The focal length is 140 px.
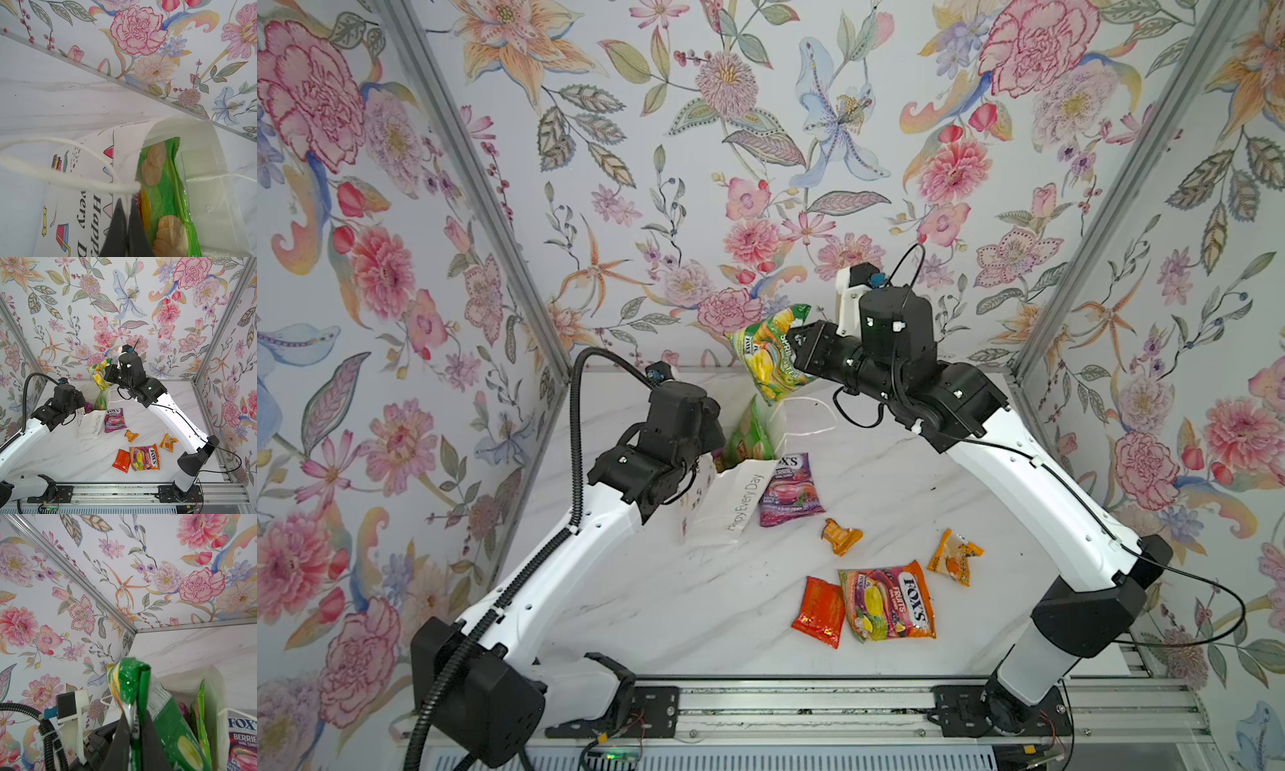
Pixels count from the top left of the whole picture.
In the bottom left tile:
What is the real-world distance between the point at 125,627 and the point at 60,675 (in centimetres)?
42.2

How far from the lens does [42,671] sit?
57.7cm

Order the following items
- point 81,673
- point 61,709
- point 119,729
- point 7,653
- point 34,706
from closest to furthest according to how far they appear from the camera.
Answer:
point 119,729, point 61,709, point 7,653, point 34,706, point 81,673

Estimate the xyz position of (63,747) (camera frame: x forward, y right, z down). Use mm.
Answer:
(208, -89, 135)

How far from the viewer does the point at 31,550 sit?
54.8 cm

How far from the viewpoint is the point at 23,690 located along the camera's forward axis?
0.536 metres

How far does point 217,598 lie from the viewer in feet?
1.628

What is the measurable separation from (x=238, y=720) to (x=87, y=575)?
2.348ft

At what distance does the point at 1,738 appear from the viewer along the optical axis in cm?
49.8

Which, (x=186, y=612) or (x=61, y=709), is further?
(x=186, y=612)

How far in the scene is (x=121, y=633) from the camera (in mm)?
850

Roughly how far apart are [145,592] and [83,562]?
281 mm

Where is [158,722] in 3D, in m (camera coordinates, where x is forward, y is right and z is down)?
(0.094, 0.020, 0.048)

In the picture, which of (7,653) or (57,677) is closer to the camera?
(7,653)

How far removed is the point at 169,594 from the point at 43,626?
514mm

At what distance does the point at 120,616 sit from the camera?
81.1 centimetres

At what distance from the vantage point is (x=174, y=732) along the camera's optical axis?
96mm

